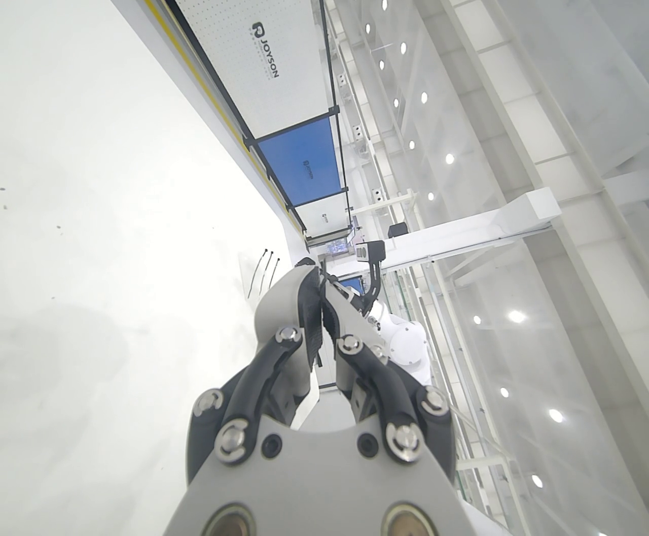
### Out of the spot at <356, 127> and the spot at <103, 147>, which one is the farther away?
The spot at <356, 127>

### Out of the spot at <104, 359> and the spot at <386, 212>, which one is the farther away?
The spot at <386, 212>

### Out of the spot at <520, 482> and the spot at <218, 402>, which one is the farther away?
The spot at <520, 482>

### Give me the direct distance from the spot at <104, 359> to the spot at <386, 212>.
5.01 m

